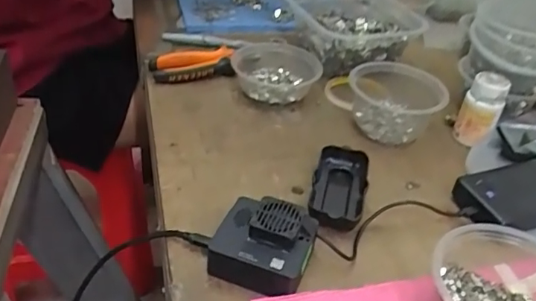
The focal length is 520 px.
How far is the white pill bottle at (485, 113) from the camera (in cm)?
62.2
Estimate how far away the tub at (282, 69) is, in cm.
68.4
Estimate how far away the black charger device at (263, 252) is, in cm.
43.9
